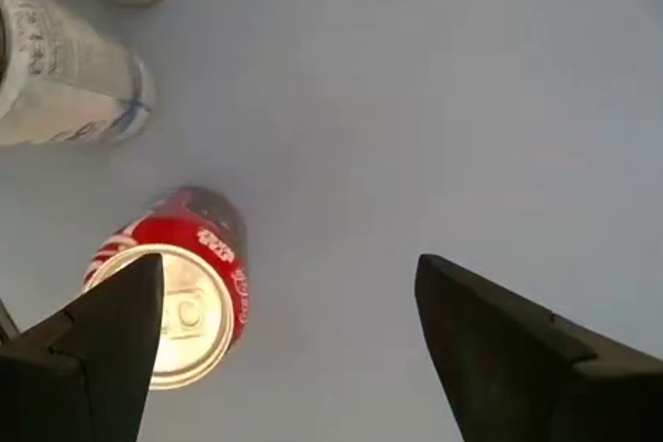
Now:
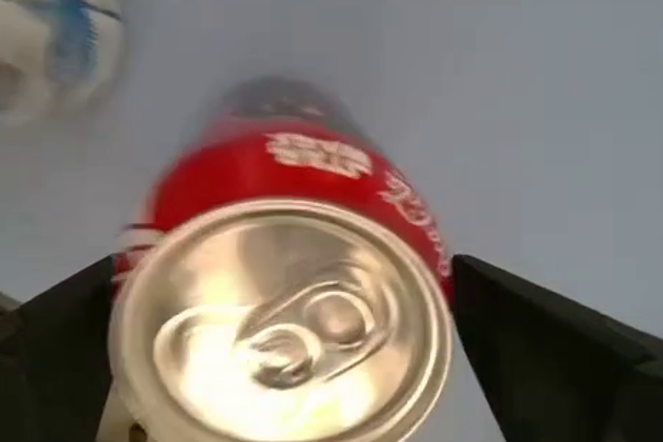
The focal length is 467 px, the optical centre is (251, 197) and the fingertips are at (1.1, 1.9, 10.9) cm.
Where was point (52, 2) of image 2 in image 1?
[128, 100]
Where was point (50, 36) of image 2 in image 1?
[118, 116]
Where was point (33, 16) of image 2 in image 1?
[118, 106]
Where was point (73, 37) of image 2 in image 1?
[126, 119]
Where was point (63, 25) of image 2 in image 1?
[126, 110]
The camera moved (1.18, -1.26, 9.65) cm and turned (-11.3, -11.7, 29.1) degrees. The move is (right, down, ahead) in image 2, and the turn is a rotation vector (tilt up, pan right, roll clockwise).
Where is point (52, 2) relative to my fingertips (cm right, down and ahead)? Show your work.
Same point in image 1: (128, 100)
Lens distortion: small
Corrected for the turn = (128, 100) rotated by (11.3, 11.7, -29.1) degrees = (164, 60)
Shift in x = 164 − 52 = 112 px
Pixels from centre = 164 − 251 = -87 px
Depth = (focal length × move right − pixels from centre × move ahead) / shift = (467 × 1.18 − (-87) × 9.65) / 112 = (551.06 − (-839.55)) / 112 = 1390.61 / 112 = 12.4 cm
Right of the camera = (x − centre x) × depth / focal length = (52 − 251) × 12.4 / 467 = -5.3 cm
Down from the camera = (y − centre y) × depth / focal length = (2 − 197) × 12.4 / 467 = -5.2 cm
Offset = (right, down, depth) − fingertips = (-5.3, -5.2, 12.4) − (1.1, 1.9, 10.9) = (-6.4, -7.1, 1.5) cm
Would closing now pinch that exact spot? no
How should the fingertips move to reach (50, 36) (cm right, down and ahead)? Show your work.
Same point in image 1: (118, 116)
Lens distortion: small
Corrected for the turn = (118, 116) rotated by (11.3, 11.7, -29.1) degrees = (165, 79)
Shift in x = 165 − 50 = 115 px
Pixels from centre = 165 − 251 = -86 px
Depth = (focal length × move right − pixels from centre × move ahead) / shift = (467 × 1.18 − (-86) × 9.65) / 115 = (551.06 − (-829.9)) / 115 = 1380.96 / 115 = 12.0 cm
Right of the camera = (x − centre x) × depth / focal length = (50 − 251) × 12.0 / 467 = -5.2 cm
Down from the camera = (y − centre y) × depth / focal length = (36 − 197) × 12.0 / 467 = -4.1 cm
Offset = (right, down, depth) − fingertips = (-5.2, -4.1, 12.0) − (1.1, 1.9, 10.9) = (-6.3, -6.0, 1.1) cm
Would closing now pinch that exact spot? no
